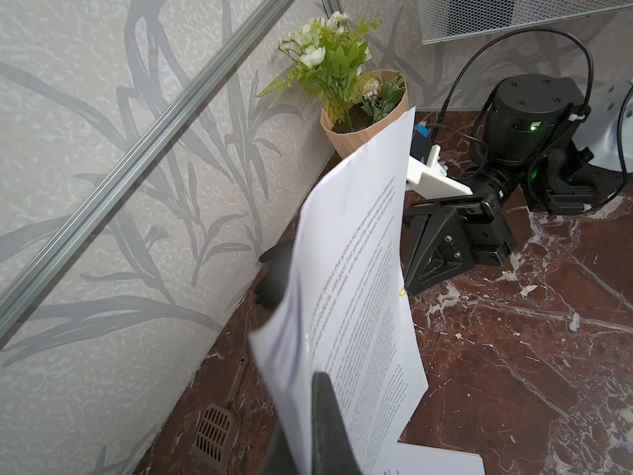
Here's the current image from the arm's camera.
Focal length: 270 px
Input: what depth is the spot at (4, 347) at
A. 16.0 inches B. 9.0 inches
Output: A
Input: Which sits closer to the camera, the spot at (225, 303) or the spot at (441, 201), in this frame?
A. the spot at (441, 201) B. the spot at (225, 303)
Output: A
Input: In the actual world, the spot at (511, 314) is how far from the spot at (441, 201)?
A. 5.8 inches B. 11.5 inches
Output: B
Input: What depth would a depth sensor at the camera report for the spot at (511, 314)?
A. 17.4 inches B. 10.3 inches
Output: A
Input: Depth of the spot at (124, 355) minus depth of the spot at (519, 293)?
A. 7.5 inches B. 3.7 inches
Output: B
